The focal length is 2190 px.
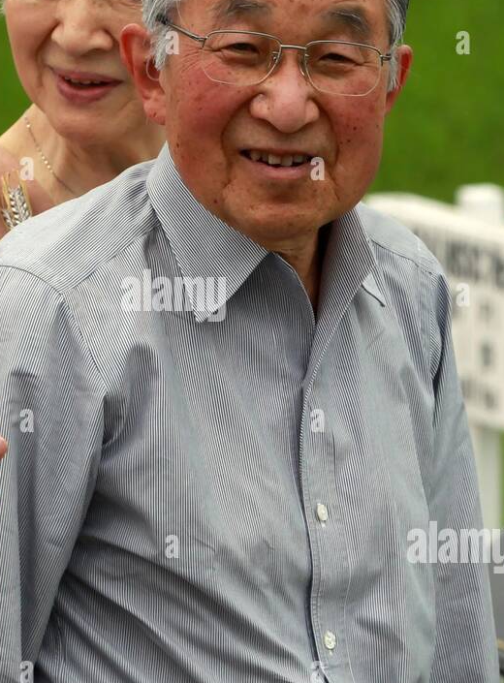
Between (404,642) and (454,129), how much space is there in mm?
10786

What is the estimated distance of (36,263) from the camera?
253 cm

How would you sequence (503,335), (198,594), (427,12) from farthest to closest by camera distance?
(427,12), (503,335), (198,594)

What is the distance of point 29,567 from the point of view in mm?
2491

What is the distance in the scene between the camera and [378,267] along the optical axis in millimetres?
2775

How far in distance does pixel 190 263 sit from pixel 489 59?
12.2 meters

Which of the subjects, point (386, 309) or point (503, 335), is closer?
point (386, 309)

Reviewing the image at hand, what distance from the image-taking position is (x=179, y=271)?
8.40ft

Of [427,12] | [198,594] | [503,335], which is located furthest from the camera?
[427,12]

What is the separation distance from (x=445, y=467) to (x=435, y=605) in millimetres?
176

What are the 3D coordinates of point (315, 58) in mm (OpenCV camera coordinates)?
(72, -323, 2506)

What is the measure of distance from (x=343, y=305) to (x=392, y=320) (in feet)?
0.38

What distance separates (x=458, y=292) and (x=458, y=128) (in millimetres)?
8718

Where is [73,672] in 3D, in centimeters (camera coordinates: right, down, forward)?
(-20, 38, 249)

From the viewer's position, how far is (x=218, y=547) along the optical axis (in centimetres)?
247

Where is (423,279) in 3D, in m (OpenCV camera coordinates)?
(0.22, -0.08, 2.83)

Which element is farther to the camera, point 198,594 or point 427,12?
point 427,12

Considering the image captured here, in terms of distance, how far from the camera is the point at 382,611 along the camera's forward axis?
8.51 feet

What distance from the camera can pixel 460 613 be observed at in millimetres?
2875

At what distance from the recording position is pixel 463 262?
4.89 meters

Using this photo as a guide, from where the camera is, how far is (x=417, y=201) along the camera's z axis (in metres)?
5.22

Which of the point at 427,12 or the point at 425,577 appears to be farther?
the point at 427,12

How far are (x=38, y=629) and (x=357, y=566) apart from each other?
14.9 inches
